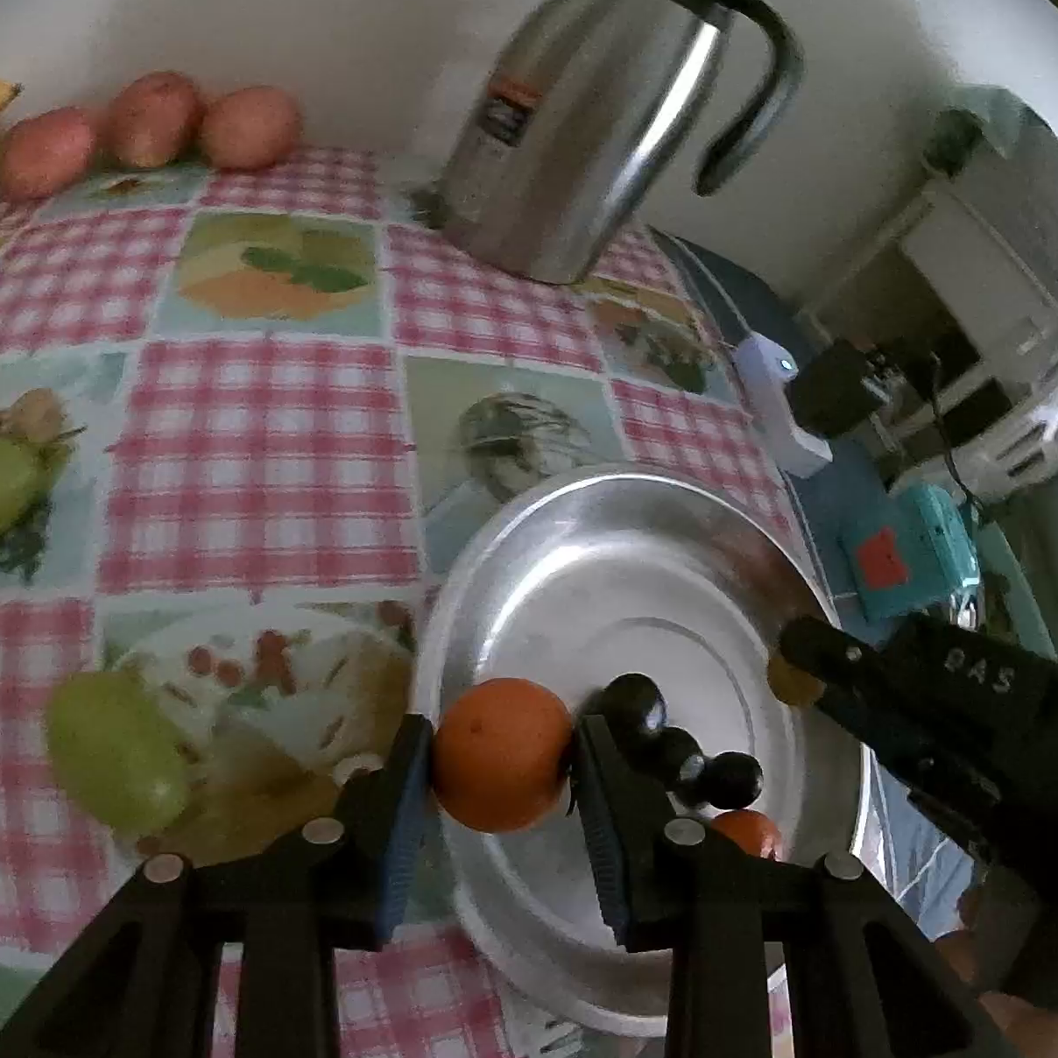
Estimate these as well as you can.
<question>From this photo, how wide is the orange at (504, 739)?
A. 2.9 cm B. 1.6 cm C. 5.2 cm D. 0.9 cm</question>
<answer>A</answer>
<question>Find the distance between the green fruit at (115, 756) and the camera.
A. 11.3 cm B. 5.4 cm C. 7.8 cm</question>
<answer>A</answer>
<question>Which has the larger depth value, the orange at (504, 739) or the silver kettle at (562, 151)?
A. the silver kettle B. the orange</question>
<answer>A</answer>
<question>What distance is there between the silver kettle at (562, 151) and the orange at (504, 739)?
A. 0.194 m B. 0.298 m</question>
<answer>B</answer>
